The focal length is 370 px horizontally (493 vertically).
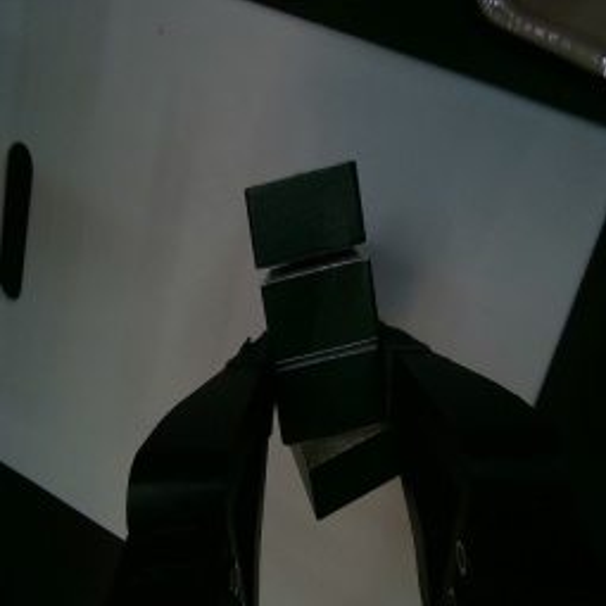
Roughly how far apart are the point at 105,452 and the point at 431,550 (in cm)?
24.2

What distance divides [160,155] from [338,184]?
0.156 metres

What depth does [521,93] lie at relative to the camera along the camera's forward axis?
17.7 cm

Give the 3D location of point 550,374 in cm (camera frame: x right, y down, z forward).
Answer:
(12.7, 2.7, 18.8)

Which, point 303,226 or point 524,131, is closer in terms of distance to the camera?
point 303,226

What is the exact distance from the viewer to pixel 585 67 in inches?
6.57

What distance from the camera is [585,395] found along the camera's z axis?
18.5 centimetres

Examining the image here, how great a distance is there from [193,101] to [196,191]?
0.129 feet

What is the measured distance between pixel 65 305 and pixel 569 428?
31.5cm

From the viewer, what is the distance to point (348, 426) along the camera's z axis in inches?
4.70

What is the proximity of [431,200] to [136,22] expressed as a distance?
19.0 centimetres

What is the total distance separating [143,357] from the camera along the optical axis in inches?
9.76

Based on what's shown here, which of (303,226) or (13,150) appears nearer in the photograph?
(303,226)

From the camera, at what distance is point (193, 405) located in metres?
0.091

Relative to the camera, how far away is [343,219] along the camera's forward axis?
0.115m

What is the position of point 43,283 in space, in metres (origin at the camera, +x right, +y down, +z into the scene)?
(-0.183, -0.010, 0.262)

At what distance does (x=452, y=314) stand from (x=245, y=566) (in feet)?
0.478

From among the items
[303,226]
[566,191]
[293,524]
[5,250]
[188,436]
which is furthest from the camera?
[5,250]

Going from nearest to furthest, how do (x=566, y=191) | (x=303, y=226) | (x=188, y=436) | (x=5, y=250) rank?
1. (x=188, y=436)
2. (x=303, y=226)
3. (x=566, y=191)
4. (x=5, y=250)

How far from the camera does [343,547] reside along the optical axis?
0.745ft

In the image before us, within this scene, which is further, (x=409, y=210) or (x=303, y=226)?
(x=409, y=210)

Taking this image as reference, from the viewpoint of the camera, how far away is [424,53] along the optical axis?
0.186 meters

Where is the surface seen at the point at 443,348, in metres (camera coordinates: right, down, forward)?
(0.076, 0.018, 0.200)
